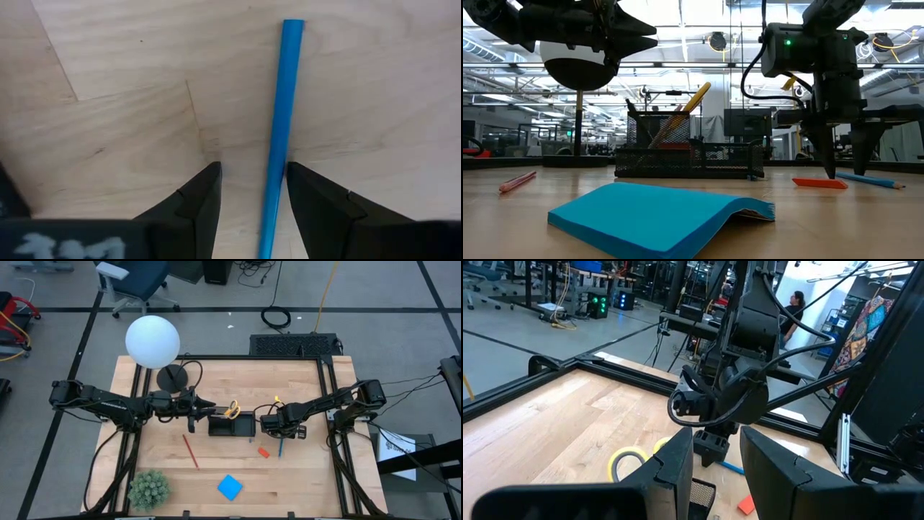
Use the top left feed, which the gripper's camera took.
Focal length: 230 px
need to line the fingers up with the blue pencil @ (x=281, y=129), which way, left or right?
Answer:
Looks like right.
